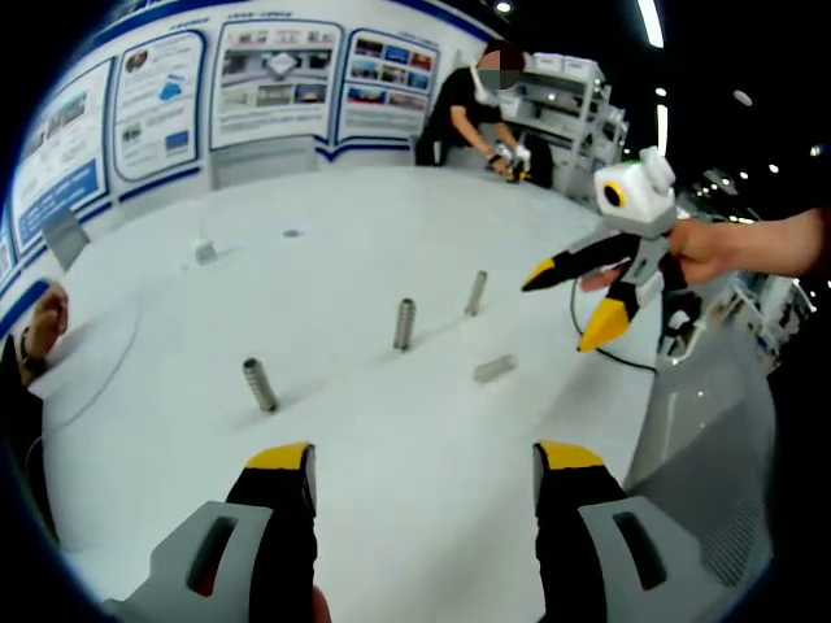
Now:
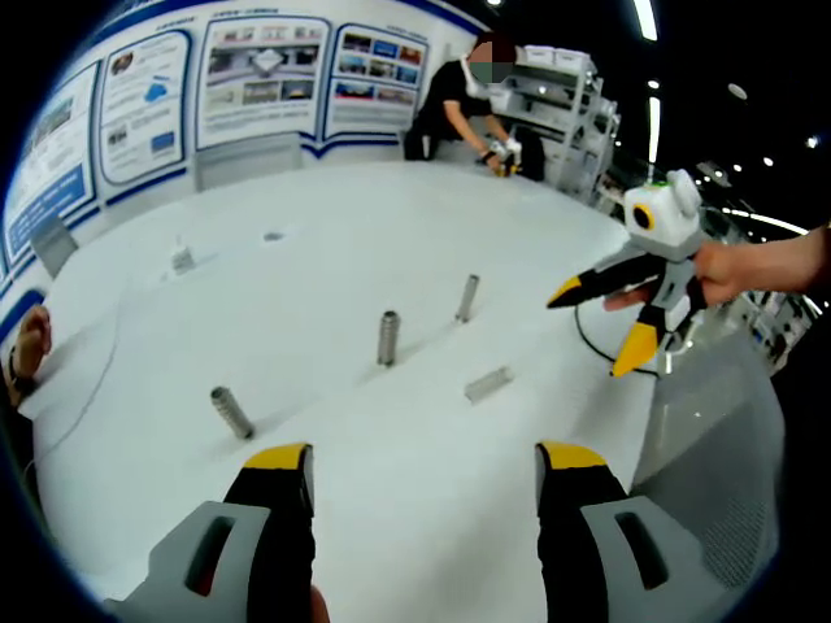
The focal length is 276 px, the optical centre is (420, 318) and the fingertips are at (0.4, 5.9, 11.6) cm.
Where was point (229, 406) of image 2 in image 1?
[258, 377]
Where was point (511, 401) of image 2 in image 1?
[516, 388]
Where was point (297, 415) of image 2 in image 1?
[319, 392]
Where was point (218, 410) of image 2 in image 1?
[248, 380]
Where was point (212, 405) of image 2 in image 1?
[243, 375]
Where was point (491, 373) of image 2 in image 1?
[498, 359]
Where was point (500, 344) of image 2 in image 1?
[506, 336]
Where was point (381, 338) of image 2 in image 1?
[398, 323]
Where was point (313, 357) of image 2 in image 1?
[333, 341]
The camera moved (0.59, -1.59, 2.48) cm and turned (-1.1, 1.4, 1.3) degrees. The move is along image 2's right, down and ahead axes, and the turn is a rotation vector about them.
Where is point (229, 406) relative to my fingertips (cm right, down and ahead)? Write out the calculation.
Same point in image 1: (258, 377)
Lens distortion: too large to triangulate
Estimated depth ~ 14.2 cm
Right of the camera ~ -12.5 cm
Down from the camera ~ 5.8 cm
Offset = (right, down, depth) - fingertips = (-12.5, 5.8, 14.2) - (0.4, 5.9, 11.6) = (-12.9, -0.1, 2.6) cm
Between the fingers? no
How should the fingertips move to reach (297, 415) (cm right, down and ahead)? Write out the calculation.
Same point in image 1: (319, 392)
Lens distortion: too large to triangulate
Estimated depth ~ 19.5 cm
Right of the camera ~ -9.8 cm
Down from the camera ~ 7.8 cm
Offset = (right, down, depth) - fingertips = (-9.8, 7.8, 19.5) - (0.4, 5.9, 11.6) = (-10.2, 1.9, 7.9) cm
Between the fingers? no
